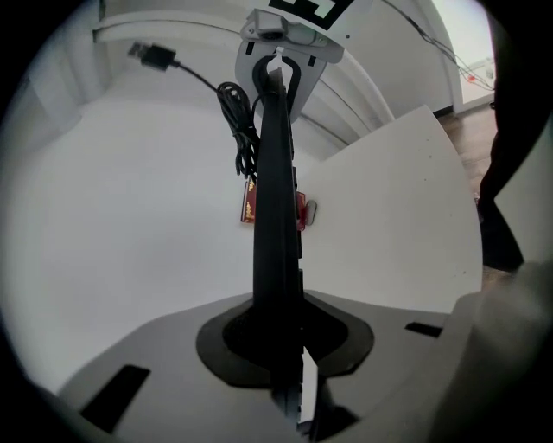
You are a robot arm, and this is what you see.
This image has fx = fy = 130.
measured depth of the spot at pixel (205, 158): 43.5 cm
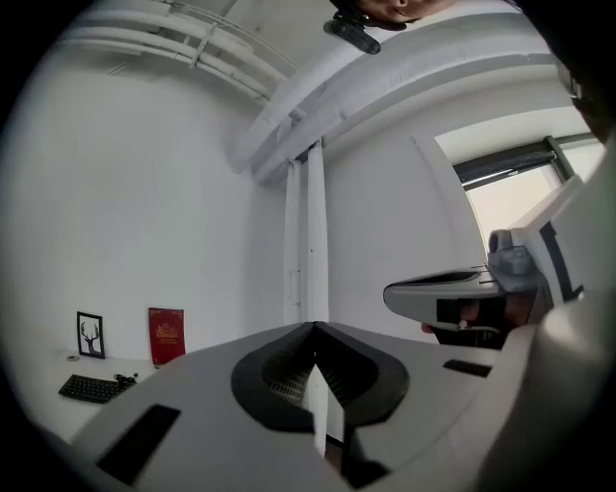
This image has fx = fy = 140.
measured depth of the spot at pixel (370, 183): 71.4 cm
